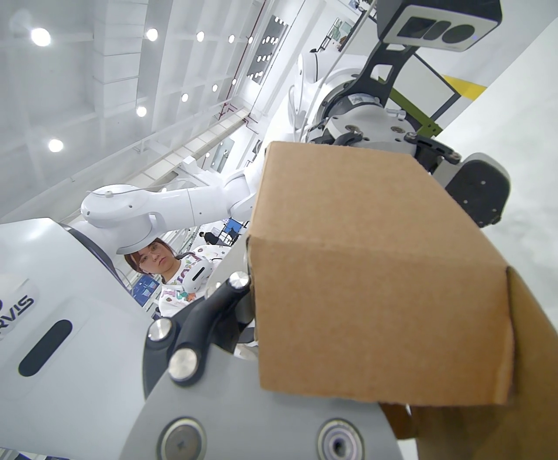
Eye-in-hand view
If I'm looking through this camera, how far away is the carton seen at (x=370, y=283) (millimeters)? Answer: 55 mm
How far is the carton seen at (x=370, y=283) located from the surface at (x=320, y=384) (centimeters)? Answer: 3.2 cm
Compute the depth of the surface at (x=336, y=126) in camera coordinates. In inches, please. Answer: 6.7 in
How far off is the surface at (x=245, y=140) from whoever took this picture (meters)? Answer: 6.476 m
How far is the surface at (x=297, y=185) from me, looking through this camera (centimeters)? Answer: 8.1 cm
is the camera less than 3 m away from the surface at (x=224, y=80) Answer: nope
